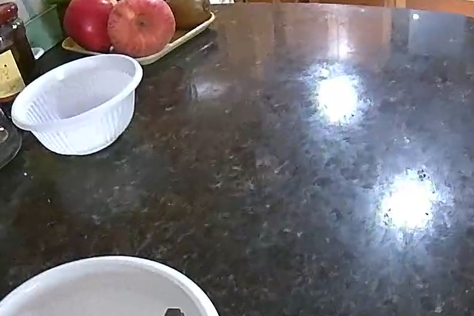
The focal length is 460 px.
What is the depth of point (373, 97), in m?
0.429
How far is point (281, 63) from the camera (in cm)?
50.2
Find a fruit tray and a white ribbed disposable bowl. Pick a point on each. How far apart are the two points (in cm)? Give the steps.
Fruit tray: pixel (180, 38), depth ≈ 55.4 cm
White ribbed disposable bowl: pixel (78, 88), depth ≈ 46.1 cm
Difference in the image plane ≈ 13.5 cm
Depth difference = 55.4 − 46.1 = 9.3 cm
Total distance = √(difference in the image plane² + depth difference²) = √(13.5² + 9.3²) = 16.4 cm
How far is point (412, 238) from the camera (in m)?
0.302
